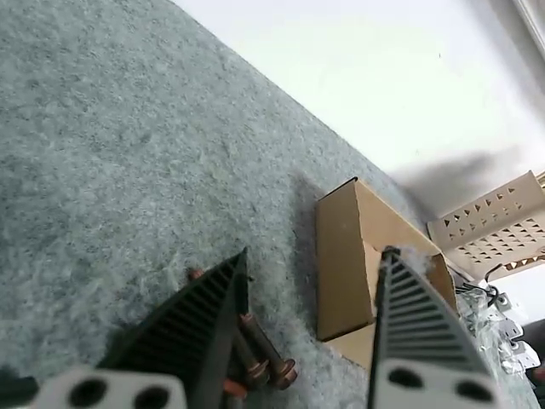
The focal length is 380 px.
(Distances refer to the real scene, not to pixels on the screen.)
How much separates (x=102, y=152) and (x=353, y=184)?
0.709 ft

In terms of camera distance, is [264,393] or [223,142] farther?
[223,142]

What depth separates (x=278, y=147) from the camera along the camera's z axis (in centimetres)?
39.1

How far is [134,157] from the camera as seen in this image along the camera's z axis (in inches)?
9.67

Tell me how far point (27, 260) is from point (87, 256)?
0.087 ft

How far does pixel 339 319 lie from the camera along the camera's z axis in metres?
0.27

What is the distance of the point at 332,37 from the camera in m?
0.43

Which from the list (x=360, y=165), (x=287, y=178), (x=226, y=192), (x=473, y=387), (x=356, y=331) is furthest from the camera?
(x=360, y=165)

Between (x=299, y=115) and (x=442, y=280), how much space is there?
24.9 centimetres

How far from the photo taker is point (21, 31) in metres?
0.23

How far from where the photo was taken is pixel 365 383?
291 millimetres

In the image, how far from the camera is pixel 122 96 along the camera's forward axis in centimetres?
26.7

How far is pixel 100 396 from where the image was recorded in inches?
2.80

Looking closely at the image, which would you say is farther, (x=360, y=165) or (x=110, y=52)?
(x=360, y=165)

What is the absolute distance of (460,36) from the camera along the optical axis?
44.6 centimetres

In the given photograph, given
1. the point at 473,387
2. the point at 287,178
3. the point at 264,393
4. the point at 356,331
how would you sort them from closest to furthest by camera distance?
the point at 473,387
the point at 264,393
the point at 356,331
the point at 287,178

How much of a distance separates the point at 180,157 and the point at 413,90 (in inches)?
13.84

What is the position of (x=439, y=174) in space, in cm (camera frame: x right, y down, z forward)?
(27.1, -4.9, 62.4)

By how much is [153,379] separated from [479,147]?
24.59 inches

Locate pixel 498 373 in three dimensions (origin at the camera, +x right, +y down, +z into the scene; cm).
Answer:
(29.6, 22.1, 50.2)

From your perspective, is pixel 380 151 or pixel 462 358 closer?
pixel 462 358

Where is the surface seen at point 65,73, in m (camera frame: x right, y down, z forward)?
(-0.131, -0.082, 0.242)

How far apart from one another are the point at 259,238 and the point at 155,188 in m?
0.09
